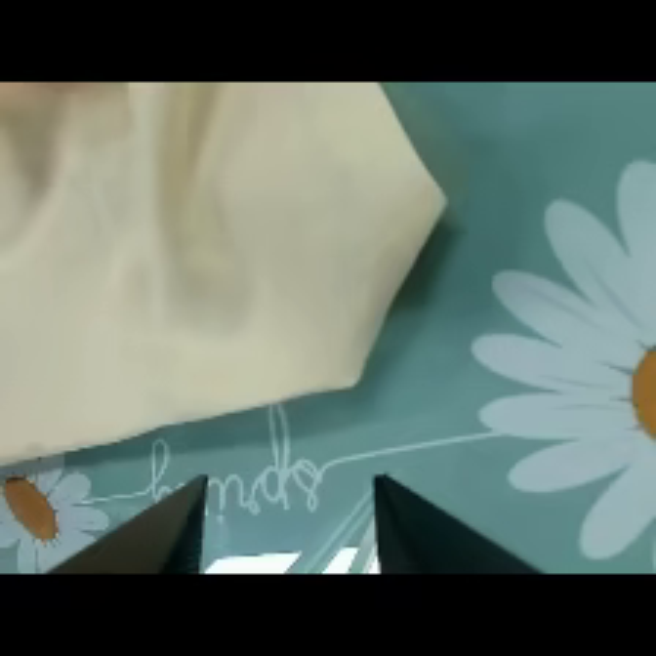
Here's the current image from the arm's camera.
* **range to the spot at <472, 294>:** 19.5 centimeters
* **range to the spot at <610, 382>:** 18.5 centimeters
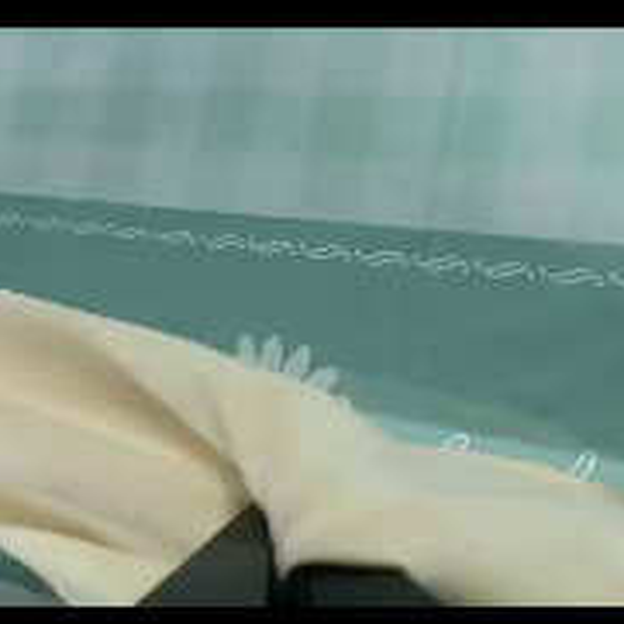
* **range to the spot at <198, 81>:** 53.3 centimeters
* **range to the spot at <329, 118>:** 49.8 centimeters
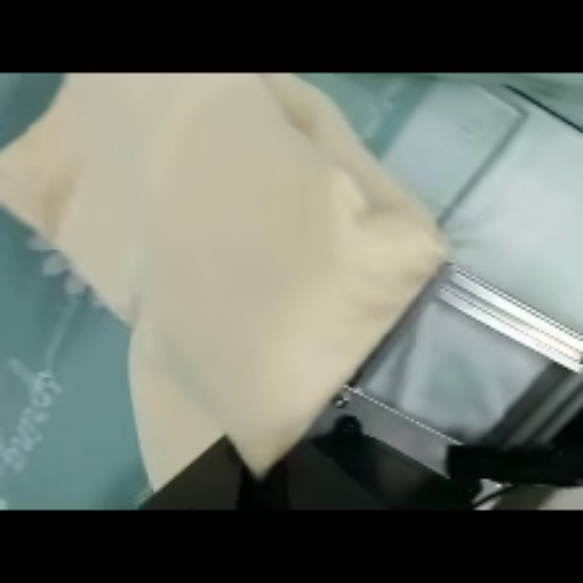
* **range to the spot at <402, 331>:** 43.0 centimeters
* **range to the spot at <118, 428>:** 48.5 centimeters
